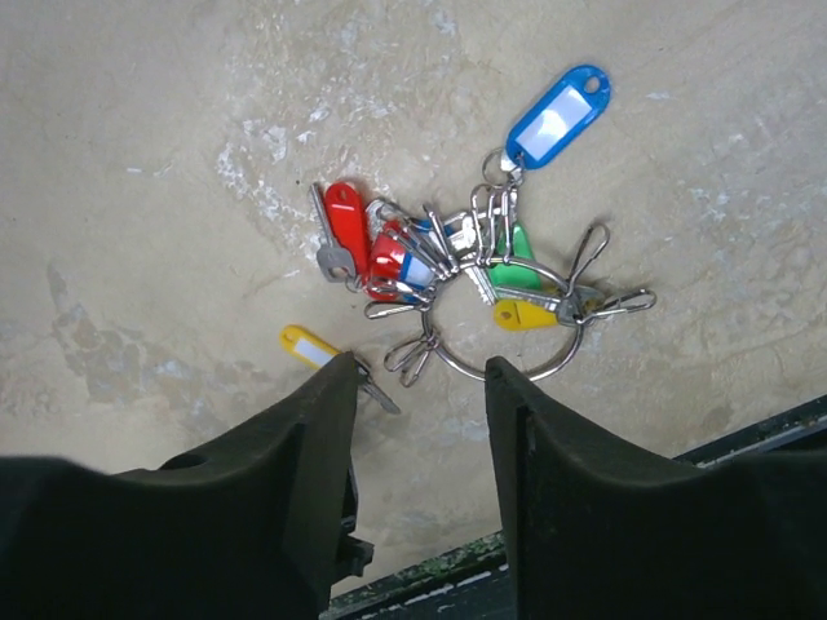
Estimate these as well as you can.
**To get the silver key at pixel (337, 265) over to the yellow tag at pixel (514, 315), would it have to go right or left in the image?
(a) left
(b) right**
(b)

**in this photo, which way does the blue tag at pixel (578, 97) have to slide to end up at the silver key at pixel (337, 265): right or left?
(a) left
(b) right**
(a)

**I need the blue tag at pixel (578, 97) at the red-tagged key at pixel (343, 200). Do I move it left or right in the picture?
(a) left
(b) right**
(a)

**The red-tagged key at pixel (343, 200) remains still. In the picture, must the yellow tag at pixel (514, 315) travel down or up to get to it?
(a) up
(b) down**
(a)

**Is the blue tag at pixel (578, 97) too wide for the jaws at an opening of 1.7 inches?
(a) No
(b) Yes**
(a)

